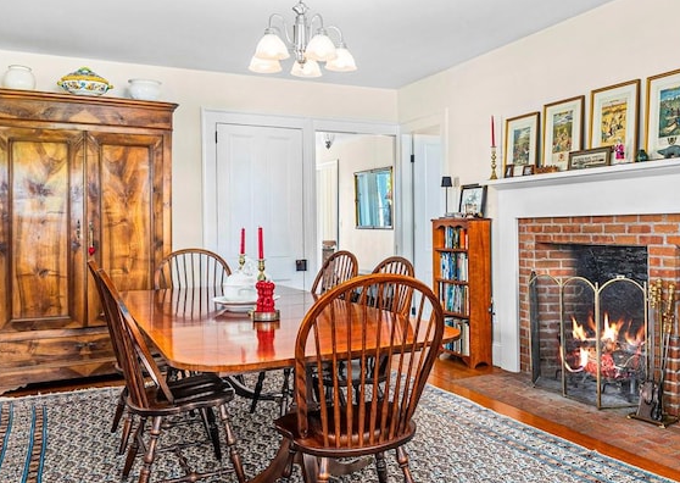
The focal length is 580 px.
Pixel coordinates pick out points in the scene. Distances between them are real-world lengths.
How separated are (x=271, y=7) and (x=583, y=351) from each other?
2.91 metres

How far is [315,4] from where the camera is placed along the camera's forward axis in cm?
352

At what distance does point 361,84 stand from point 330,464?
4237 millimetres

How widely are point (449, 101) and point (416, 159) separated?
88 centimetres

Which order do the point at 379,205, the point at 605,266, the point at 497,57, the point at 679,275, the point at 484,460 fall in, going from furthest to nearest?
the point at 379,205 → the point at 497,57 → the point at 605,266 → the point at 679,275 → the point at 484,460

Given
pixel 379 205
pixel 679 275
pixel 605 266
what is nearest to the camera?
pixel 679 275

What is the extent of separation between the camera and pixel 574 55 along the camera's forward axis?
3.83m

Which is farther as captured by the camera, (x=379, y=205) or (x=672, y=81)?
(x=379, y=205)

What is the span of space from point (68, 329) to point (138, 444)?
215 centimetres

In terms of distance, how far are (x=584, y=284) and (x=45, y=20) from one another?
12.6ft

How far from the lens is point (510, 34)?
13.6 ft

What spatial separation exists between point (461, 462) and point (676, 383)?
1398 mm

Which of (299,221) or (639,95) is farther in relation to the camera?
(299,221)

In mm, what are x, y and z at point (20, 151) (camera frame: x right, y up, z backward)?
(-2223, 621, -4029)

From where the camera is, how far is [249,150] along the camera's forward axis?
522cm

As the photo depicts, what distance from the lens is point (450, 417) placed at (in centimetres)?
325

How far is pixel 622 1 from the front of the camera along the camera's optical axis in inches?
137

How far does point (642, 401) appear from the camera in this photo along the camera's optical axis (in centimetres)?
319

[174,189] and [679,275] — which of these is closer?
[679,275]

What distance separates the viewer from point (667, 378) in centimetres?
315

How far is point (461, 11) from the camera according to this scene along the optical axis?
369 cm

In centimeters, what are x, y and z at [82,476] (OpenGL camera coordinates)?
(-113, -103, -250)

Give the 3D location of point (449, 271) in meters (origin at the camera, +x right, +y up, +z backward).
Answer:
(0.89, -0.25, -4.71)
